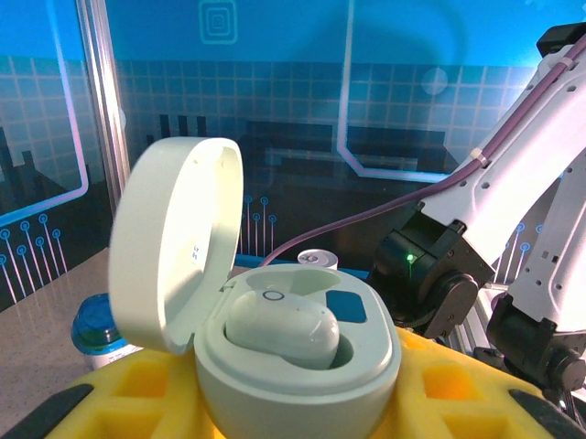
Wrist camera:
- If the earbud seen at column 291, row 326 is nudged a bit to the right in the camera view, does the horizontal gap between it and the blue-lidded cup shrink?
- no
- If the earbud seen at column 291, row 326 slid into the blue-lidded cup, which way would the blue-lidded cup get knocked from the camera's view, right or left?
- left
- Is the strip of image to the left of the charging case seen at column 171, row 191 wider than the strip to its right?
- no
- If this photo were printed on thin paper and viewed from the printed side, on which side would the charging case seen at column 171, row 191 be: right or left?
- left
